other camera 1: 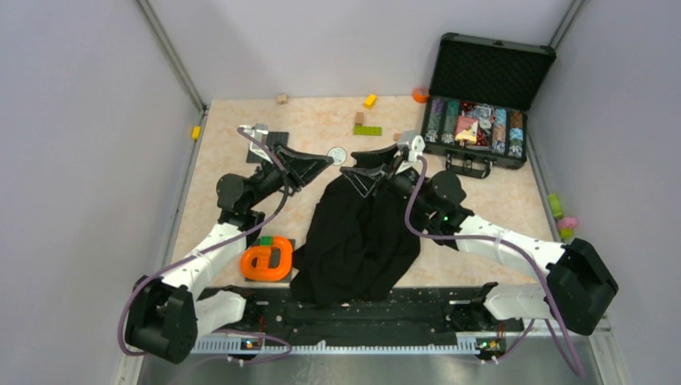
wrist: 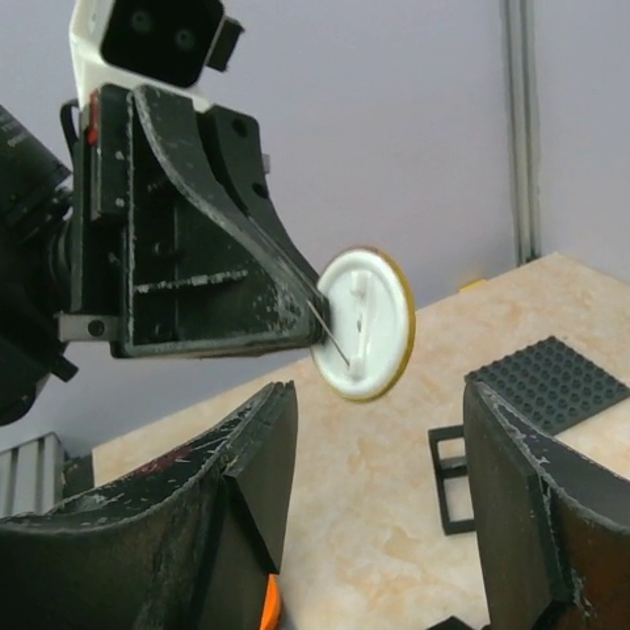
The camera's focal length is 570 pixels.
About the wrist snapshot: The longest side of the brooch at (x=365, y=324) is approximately 4.2 centimetres.
